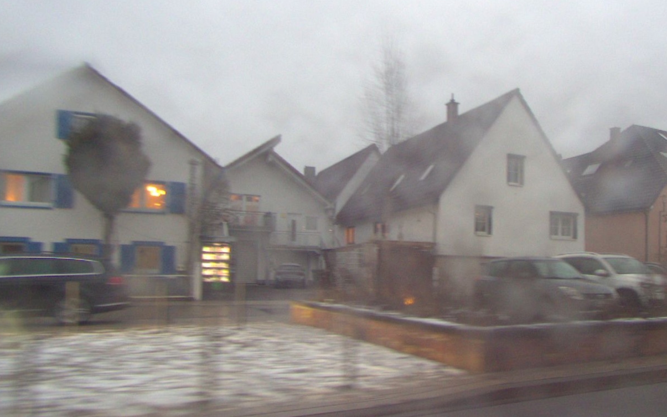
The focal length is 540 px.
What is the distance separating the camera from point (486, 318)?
6.83 meters

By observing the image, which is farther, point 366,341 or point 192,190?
point 192,190

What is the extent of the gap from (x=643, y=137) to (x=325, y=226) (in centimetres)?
2385

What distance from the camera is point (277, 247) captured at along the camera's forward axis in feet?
122

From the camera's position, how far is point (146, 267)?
818 inches

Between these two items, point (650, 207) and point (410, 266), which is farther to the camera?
point (650, 207)

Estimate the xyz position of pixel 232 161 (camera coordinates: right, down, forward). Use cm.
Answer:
(-619, -274, 3520)

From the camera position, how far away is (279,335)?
9183mm

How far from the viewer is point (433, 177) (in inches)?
996

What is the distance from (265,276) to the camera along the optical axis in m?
35.5

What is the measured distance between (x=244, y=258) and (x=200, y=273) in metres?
16.5

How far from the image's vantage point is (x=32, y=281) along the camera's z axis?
38.3 ft

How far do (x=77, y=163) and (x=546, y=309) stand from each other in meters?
15.6

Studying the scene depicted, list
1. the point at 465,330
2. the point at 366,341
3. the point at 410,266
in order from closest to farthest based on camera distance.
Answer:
the point at 465,330 < the point at 366,341 < the point at 410,266

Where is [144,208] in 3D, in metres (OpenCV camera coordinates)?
(-6.87, 0.04, 20.86)

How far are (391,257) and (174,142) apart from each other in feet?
45.7

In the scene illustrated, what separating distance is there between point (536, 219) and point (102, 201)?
18559 mm

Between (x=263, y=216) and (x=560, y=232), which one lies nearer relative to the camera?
(x=560, y=232)

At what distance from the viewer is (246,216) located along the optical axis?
35982mm

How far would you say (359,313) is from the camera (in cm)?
908

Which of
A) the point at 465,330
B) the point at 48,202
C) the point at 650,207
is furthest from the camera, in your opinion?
the point at 650,207

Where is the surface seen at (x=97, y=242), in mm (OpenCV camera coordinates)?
(-8329, 1226, 20268)

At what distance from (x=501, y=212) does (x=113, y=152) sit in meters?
16.3
